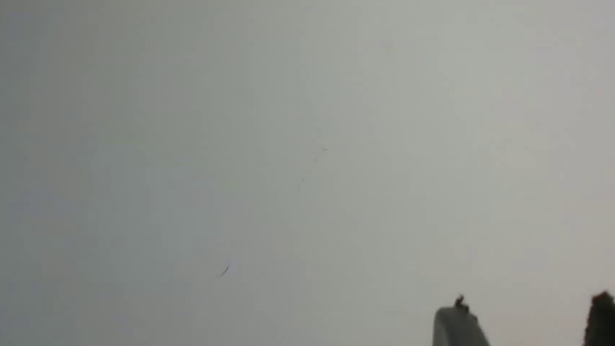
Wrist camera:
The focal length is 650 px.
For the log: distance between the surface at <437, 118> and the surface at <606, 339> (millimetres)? 438 millimeters
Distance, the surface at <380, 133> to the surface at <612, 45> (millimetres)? 203 millimeters
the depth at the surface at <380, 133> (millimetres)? 525 millimeters
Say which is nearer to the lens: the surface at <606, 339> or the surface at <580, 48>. The surface at <606, 339>
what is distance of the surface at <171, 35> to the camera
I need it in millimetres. 531 millimeters
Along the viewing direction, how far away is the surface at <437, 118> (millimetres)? 530 millimeters
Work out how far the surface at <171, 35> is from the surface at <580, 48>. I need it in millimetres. 333 millimeters
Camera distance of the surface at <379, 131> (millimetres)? 525 millimeters
